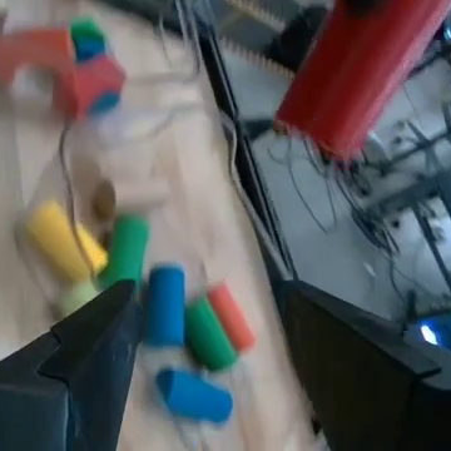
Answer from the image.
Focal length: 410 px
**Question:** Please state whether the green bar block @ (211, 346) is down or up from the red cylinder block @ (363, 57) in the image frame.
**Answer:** down

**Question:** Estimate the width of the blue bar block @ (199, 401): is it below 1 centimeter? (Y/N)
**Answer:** N

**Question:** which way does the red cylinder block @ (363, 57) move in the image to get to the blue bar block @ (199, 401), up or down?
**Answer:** down

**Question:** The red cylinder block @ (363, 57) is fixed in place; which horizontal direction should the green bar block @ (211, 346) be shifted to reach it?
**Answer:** right

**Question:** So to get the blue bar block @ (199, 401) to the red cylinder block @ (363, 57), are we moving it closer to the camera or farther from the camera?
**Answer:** closer

